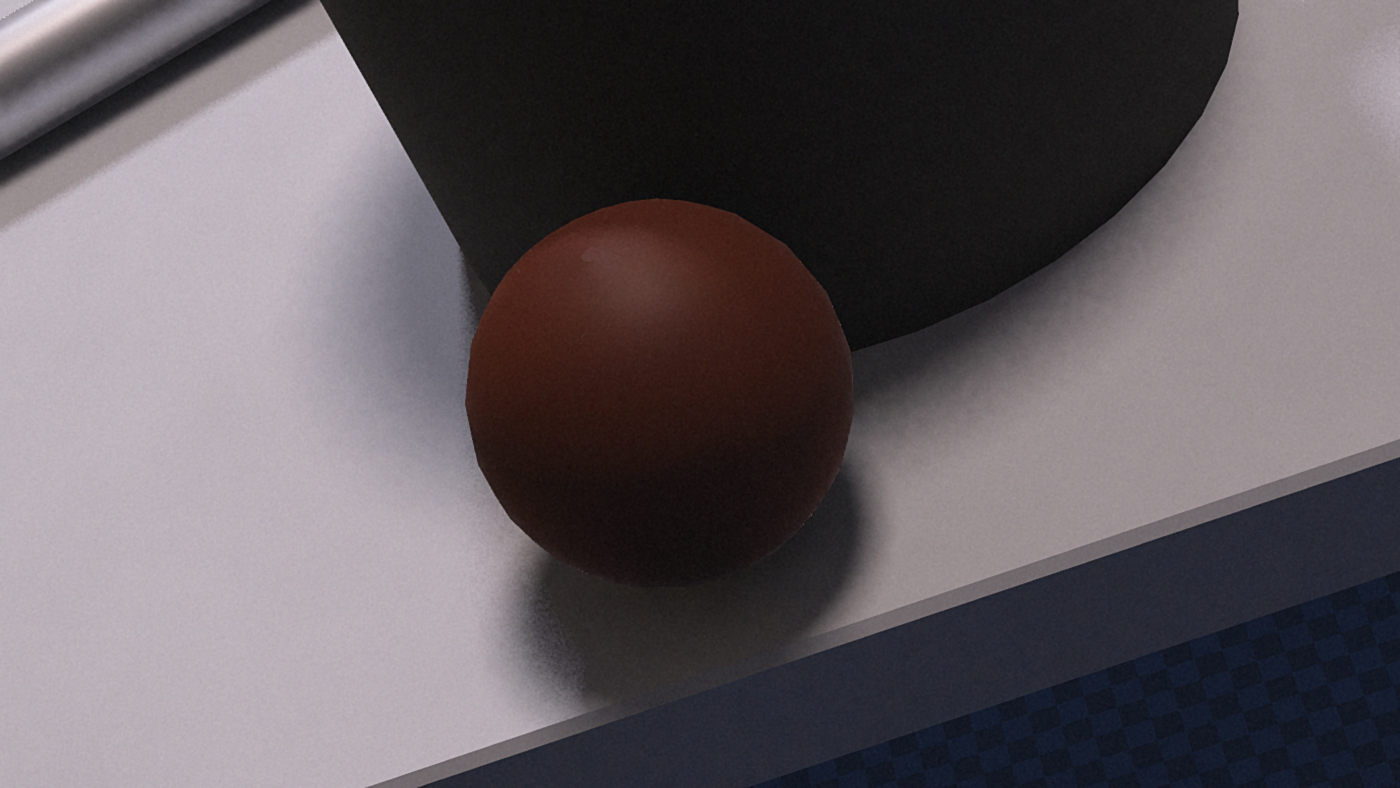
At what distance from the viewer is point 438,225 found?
2.374 ft

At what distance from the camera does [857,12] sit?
602 mm

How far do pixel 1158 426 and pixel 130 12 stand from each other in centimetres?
28.2

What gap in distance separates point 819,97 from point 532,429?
7.9cm

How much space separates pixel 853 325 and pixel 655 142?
56 millimetres

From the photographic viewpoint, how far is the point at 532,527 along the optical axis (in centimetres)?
59.8

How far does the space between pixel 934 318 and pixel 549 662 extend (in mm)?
96

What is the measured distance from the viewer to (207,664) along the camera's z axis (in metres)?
0.652

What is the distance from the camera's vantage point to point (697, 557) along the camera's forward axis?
592mm

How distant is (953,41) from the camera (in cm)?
61.3

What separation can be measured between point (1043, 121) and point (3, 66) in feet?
0.854

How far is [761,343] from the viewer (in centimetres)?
58.3

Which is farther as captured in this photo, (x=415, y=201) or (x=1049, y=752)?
(x=1049, y=752)

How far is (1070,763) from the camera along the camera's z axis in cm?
168.2

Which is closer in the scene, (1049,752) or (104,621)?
(104,621)

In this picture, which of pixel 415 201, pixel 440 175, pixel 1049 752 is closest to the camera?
pixel 440 175

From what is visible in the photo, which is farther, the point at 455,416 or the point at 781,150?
the point at 455,416

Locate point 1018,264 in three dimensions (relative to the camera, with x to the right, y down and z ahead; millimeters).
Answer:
(58, -24, 648)

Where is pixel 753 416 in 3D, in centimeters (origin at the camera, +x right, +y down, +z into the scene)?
(0.9, 0.4, 58.1)

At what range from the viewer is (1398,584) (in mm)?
1691

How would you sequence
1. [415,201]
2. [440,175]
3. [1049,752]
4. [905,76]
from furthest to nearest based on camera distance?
1. [1049,752]
2. [415,201]
3. [440,175]
4. [905,76]

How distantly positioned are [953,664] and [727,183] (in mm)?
93

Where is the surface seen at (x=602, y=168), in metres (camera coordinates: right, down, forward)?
(-0.017, -0.040, 0.628)
